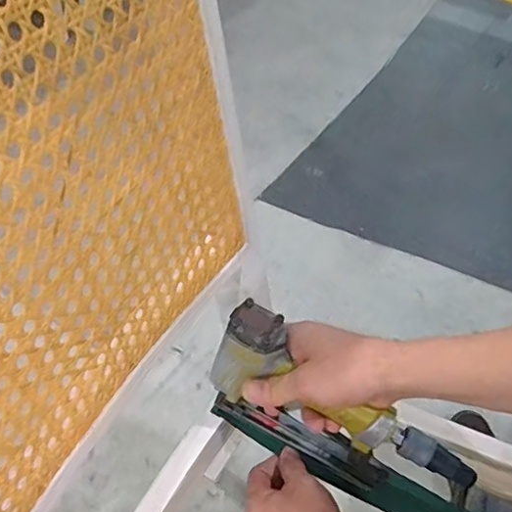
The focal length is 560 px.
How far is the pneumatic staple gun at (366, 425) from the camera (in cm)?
51.7
